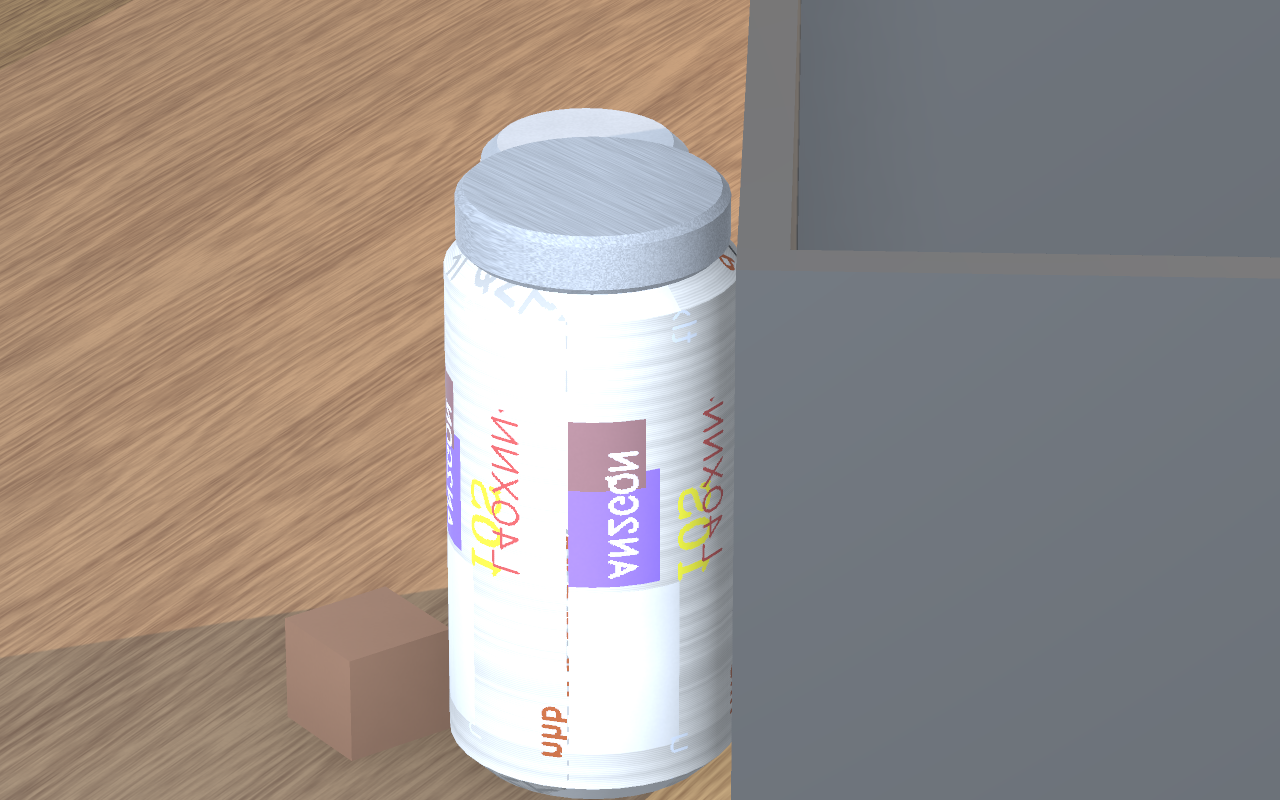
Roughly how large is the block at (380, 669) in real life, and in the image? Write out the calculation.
True span ≈ 4.5 cm
Endpoints: (287, 699), (448, 648)
Apparent span = sqrt((448 - 287)^2 + (699 - 648)^2) = 169 px
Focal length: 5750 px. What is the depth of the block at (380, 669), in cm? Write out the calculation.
Distance from the camera = focal length * true span / apparent span = 5750 * 4.5 / 169 = 153.1 cm
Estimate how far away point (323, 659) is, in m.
1.44
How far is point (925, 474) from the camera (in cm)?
118.5
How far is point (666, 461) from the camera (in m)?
1.38
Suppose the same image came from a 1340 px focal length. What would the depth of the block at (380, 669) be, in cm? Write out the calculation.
Distance from the camera = focal length * true span / apparent span = 1340 * 4.5 / 169 = 35.7 cm
